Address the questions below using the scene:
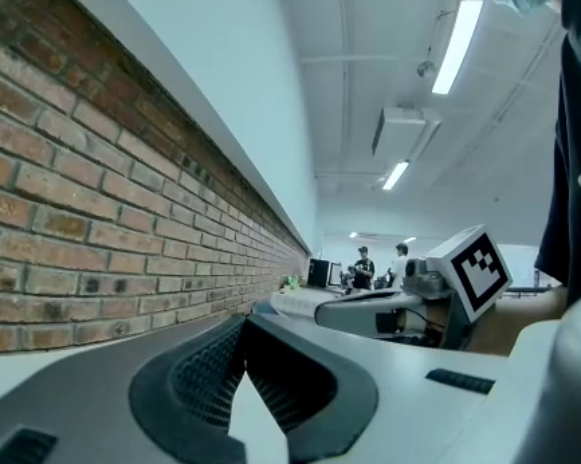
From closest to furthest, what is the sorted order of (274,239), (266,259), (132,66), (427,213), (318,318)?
(318,318), (132,66), (266,259), (274,239), (427,213)

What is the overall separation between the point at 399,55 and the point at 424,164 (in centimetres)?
257.8

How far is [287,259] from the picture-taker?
2.68 metres

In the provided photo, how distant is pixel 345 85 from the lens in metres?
2.19

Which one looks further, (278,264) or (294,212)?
(278,264)

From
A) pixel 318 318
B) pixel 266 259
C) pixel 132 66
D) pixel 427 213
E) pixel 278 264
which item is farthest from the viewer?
pixel 427 213

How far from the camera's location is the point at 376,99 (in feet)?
7.93

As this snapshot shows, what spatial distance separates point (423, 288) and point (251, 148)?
762 mm

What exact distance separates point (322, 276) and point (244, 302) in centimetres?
260.3

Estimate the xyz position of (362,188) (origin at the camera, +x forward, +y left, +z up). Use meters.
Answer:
(4.916, -1.788, 1.040)

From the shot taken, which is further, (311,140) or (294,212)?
(311,140)

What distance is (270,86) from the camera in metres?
0.94

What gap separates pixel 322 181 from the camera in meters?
4.79

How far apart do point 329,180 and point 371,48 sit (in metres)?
3.07

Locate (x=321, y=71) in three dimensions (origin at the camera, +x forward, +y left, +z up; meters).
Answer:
(2.013, -0.442, 1.851)

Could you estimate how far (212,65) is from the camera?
0.43m

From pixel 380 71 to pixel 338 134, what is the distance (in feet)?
4.16

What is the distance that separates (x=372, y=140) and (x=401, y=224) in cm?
259.5

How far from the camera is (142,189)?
0.44m

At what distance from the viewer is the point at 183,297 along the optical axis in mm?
651

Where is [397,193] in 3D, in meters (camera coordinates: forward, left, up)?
(5.025, -2.758, 0.932)

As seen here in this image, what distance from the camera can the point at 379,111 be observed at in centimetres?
263.8

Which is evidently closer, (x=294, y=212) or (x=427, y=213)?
(x=294, y=212)
